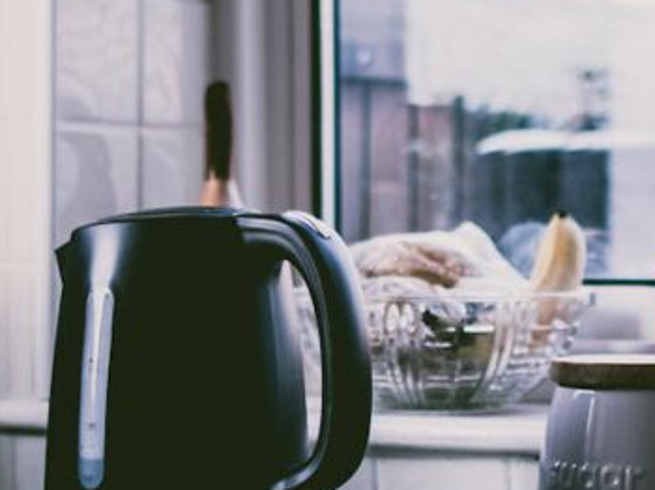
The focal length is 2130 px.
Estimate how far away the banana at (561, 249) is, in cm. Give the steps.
Edge pixels: (570, 214), (552, 294)
Real size ≈ 6.9 cm
Apparent size = √((570 - 552)² + (294 - 214)²) = 82 px
Depth = focal length · real size / apparent size = 2130 · 6.9 / 82 = 179.2 cm
